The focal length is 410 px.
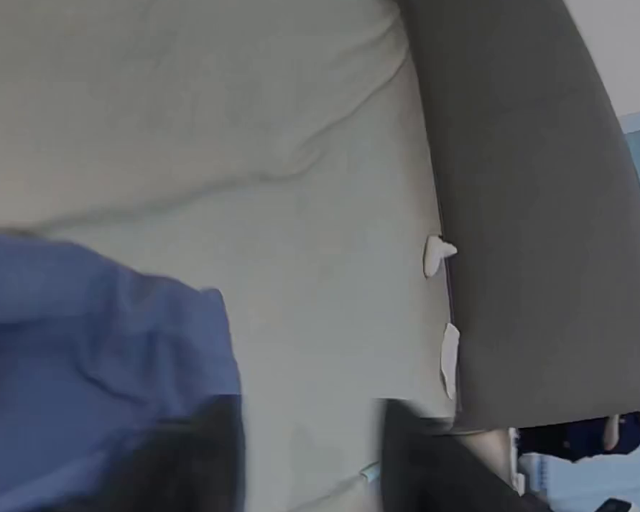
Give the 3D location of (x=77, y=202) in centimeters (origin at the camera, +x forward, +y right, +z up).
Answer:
(20.2, -13.6, 2.8)

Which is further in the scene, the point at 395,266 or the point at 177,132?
the point at 395,266

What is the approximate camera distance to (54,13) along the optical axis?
185mm

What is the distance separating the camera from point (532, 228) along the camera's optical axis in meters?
0.851

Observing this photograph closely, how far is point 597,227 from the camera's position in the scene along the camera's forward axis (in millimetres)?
773

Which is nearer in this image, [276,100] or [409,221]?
[276,100]

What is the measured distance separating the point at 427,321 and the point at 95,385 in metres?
0.683

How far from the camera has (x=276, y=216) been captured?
1.255 ft

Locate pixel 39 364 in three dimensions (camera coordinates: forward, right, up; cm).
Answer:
(15.0, -12.3, -5.0)

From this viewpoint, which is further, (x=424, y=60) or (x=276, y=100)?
(x=424, y=60)

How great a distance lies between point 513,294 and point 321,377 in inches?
24.17

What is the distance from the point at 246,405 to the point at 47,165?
0.220 metres

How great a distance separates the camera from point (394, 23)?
3.625 feet

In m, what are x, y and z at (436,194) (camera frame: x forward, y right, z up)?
(1.006, 0.297, 0.155)

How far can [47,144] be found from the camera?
0.186 m

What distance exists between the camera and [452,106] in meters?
1.016

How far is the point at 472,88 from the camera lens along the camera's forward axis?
996mm

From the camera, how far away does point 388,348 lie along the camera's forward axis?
1.896 ft

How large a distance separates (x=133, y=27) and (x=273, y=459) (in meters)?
0.355

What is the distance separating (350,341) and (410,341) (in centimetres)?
23.5

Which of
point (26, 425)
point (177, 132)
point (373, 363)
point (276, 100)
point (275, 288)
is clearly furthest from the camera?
point (373, 363)

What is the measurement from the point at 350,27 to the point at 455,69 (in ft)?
1.559

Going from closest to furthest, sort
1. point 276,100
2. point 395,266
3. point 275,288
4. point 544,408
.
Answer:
1. point 275,288
2. point 276,100
3. point 395,266
4. point 544,408
